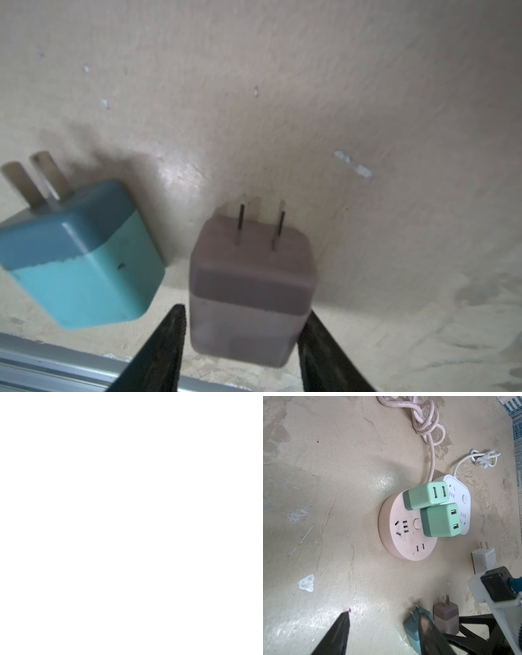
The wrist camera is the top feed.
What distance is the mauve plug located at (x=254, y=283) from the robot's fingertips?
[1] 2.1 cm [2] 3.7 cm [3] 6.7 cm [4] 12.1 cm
[2] 3.7 cm
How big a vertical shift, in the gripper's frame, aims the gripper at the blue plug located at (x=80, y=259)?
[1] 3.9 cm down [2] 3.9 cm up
[2] 3.9 cm up
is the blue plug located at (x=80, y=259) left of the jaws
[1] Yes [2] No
[1] Yes
